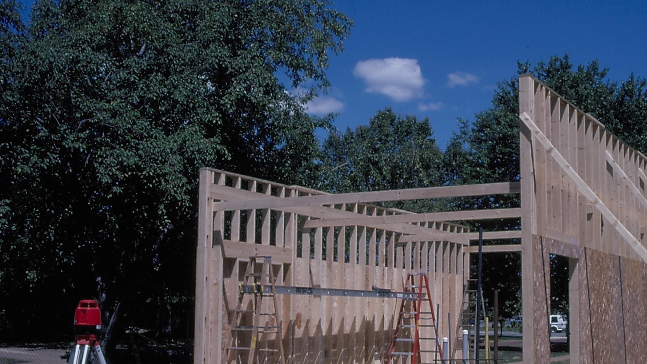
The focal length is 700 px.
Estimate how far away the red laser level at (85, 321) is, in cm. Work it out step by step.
Edge pixels: (87, 299), (87, 343)
Real span ~ 32.2 cm
Apparent span = 343 - 299 = 44 px
Depth = focal length * real span / apparent span = 700 * 32.2 / 44 = 512.3 cm
